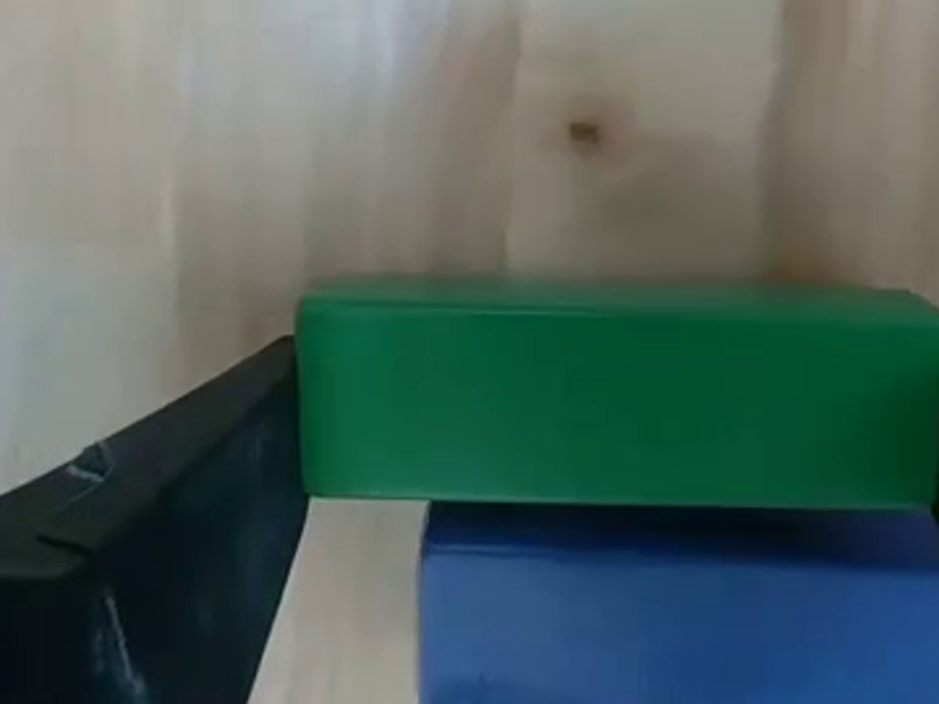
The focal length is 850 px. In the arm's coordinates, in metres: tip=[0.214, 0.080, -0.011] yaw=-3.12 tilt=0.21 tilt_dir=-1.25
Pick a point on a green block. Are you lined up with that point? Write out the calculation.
Green block: at (623, 393)
Going straight down, the gripper lands at: (631, 379)
Offset right in the image ≈ -0.002 m
Offset up in the image ≈ 0.004 m
Image right, in the arm's axes = (cos(yaw), sin(yaw)) = (cos(-3.12), sin(-3.12)) = (-1.000, -0.022)
Image up, in the arm's axes = (-sin(yaw), cos(yaw)) = (0.022, -1.000)
Move = offset right · image right + offset up · image up = -0.002 · (-1.000, -0.022) + 0.004 · (0.022, -1.000) = (0.002, -0.004) m
New position = tip + move = (0.214, 0.080) + (0.002, -0.004) = (0.216, 0.076) m
Length of the move = √(0.002² + (-0.004)²) = 0.004 m
Lined up (within 0.02 m)? 0.004 < 0.02, so yes
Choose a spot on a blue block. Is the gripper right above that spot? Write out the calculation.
Blue block: at (699, 605)
Going straight down, the gripper lands at: (631, 379)
Offset right in the image ≈ 0.008 m
Offset up in the image ≈ -0.022 m
Image right, in the arm's axes = (cos(yaw), sin(yaw)) = (cos(-3.12), sin(-3.12)) = (-1.000, -0.022)
Image up, in the arm's axes = (-sin(yaw), cos(yaw)) = (0.022, -1.000)
Move = offset right · image right + offset up · image up = 0.008 · (-1.000, -0.022) + (-0.022) · (0.022, -1.000) = (-0.008, 0.022) m
New position = tip + move = (0.214, 0.080) + (-0.008, 0.022) = (0.206, 0.102) m
Length of the move = √((-0.008)² + 0.022²) = 0.023 m
Lined up (within 0.02 m)? 0.023 ≥ 0.02, so no
